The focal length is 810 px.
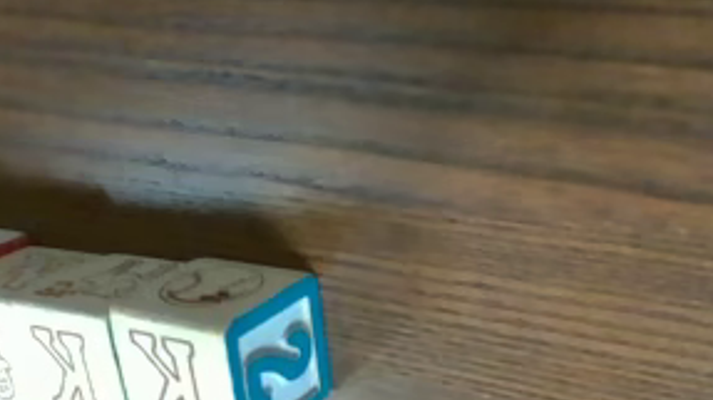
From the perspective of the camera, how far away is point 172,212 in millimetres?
189

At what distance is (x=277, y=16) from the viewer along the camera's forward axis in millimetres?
157

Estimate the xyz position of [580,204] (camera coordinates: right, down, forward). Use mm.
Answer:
(38, 1, 134)

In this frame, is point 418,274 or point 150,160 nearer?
point 418,274

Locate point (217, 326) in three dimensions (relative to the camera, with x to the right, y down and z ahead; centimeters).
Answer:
(-2.5, 2.3, 14.8)

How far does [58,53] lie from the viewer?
0.193m

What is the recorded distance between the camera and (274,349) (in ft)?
0.521

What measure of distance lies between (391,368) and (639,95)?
0.253 feet

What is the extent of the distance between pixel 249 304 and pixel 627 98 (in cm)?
7.8

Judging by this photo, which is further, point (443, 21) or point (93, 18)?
point (93, 18)

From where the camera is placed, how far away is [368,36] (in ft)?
0.482

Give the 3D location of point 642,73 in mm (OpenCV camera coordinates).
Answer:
(44, -19, 122)

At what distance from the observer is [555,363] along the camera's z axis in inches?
5.71

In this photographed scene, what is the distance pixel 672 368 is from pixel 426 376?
0.051 m

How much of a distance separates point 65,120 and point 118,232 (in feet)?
0.094

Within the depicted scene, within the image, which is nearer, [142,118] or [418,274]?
[418,274]

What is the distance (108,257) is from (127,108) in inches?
1.52

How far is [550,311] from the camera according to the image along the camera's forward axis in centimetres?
14.3

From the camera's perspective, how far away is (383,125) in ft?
0.494

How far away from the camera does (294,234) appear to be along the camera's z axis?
17.0cm

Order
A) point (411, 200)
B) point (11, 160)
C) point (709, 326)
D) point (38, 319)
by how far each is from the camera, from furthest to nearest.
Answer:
point (11, 160)
point (38, 319)
point (411, 200)
point (709, 326)

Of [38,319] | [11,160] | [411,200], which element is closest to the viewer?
[411,200]

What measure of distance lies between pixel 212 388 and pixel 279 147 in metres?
0.049
